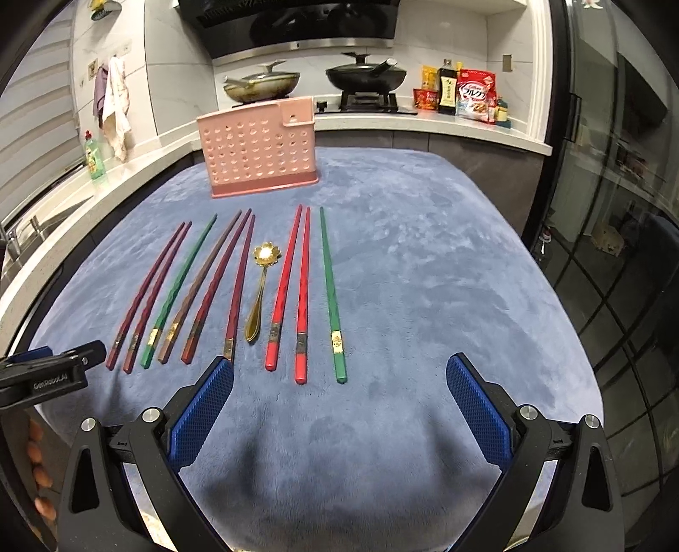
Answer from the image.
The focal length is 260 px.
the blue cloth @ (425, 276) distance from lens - 9.5 in
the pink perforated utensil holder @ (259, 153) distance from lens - 13.9 in
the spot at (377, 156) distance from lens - 20.7 in
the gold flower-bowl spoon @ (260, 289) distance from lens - 9.2 in
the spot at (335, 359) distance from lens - 6.9 in
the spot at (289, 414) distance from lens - 5.9 in
